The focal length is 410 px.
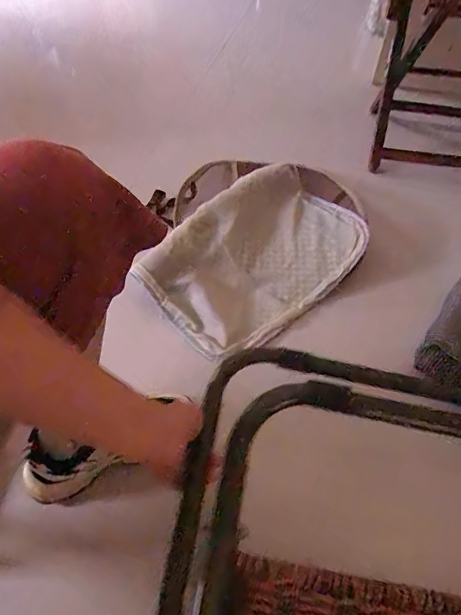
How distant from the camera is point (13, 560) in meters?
0.558

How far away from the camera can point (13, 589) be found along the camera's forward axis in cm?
54.2

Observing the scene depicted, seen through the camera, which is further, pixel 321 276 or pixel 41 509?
pixel 321 276

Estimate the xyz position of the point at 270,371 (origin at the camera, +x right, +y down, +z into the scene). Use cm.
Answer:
(5.4, 8.6, 55.5)

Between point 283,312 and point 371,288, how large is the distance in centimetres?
17.2

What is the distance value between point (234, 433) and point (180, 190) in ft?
1.964

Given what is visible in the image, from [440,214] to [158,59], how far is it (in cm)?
73.2

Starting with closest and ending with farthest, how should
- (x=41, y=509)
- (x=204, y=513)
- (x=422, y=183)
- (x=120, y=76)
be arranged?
(x=204, y=513) → (x=41, y=509) → (x=120, y=76) → (x=422, y=183)

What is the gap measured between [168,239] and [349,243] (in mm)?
360

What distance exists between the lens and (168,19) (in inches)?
26.62

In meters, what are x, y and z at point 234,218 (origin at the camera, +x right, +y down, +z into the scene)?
(0.008, -0.177, 0.824)

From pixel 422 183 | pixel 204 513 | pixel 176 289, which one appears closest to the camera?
pixel 204 513

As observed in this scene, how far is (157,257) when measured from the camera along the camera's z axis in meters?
0.778

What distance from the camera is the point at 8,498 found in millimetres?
583

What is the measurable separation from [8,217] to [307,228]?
59.5 cm

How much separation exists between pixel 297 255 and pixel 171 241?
0.855ft

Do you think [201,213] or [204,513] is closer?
[204,513]

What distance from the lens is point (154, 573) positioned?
1.808 ft

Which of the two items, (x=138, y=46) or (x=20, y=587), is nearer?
(x=20, y=587)

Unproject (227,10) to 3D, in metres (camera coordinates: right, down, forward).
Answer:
(-0.003, -0.388, 0.542)

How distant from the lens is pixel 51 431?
53.5 centimetres

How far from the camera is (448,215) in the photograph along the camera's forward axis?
101.1cm

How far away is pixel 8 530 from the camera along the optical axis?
1.872 ft
